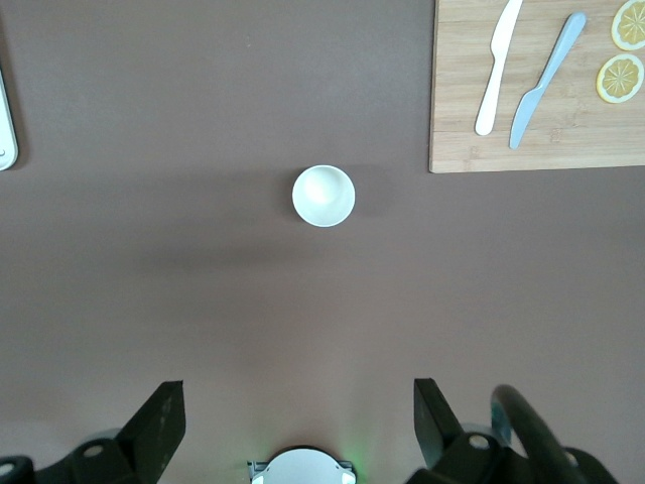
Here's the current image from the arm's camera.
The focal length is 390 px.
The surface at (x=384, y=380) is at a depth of 656 mm.
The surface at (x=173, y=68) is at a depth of 504 mm.
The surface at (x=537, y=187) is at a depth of 559 mm.
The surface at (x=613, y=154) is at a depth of 539 mm.
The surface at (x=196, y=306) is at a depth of 607 mm.
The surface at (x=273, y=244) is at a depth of 580 mm.
